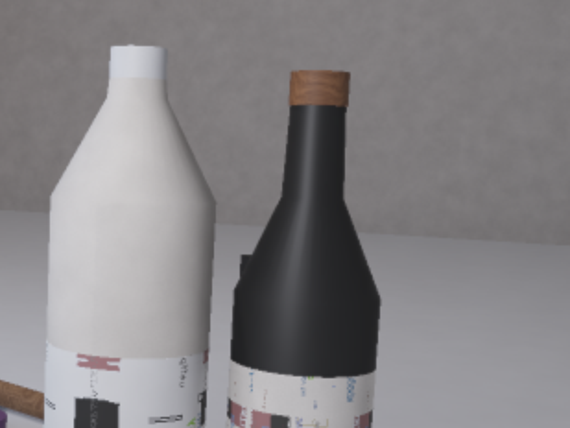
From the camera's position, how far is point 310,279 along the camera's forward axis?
0.51 meters

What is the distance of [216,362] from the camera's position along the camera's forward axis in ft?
4.11

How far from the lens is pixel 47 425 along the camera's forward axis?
0.52 metres

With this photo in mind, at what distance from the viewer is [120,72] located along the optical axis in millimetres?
520

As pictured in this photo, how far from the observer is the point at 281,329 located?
0.51 meters

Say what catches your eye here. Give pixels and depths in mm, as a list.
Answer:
- bottle (299, 404): 510 mm

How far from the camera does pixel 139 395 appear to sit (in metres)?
0.50
